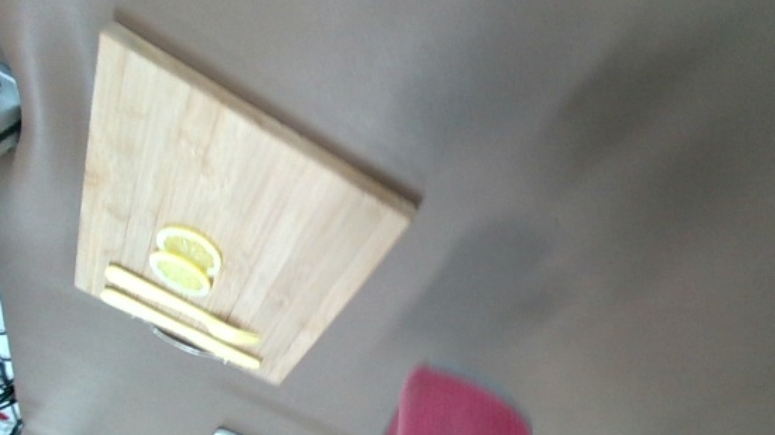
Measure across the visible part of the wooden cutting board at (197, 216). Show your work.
Physical size ~ 23.9 cm
Opposite edges: (87, 149), (345, 305)
Apparent size = sqrt((345 - 87)**2 + (305 - 149)**2) = 301 px
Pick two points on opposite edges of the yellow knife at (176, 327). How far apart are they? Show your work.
Physical size ~ 17.6 cm
Opposite edges: (101, 291), (258, 367)
Apparent size = sqrt((258 - 101)**2 + (367 - 291)**2) = 174 px
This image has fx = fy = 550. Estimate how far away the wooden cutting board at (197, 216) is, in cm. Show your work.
Depth = focal length * physical size / apparent size = 550 * 23.9 / 301 = 43.7 cm
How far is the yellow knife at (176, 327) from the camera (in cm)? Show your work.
Depth = focal length * physical size / apparent size = 550 * 17.6 / 174 = 55.6 cm
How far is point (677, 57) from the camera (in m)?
0.302
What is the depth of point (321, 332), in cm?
56.0
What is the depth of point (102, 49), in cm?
36.0
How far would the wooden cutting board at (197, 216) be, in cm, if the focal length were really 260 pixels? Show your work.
Depth = focal length * physical size / apparent size = 260 * 23.9 / 301 = 20.6 cm
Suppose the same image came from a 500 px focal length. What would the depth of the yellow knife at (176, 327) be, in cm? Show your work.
Depth = focal length * physical size / apparent size = 500 * 17.6 / 174 = 50.6 cm
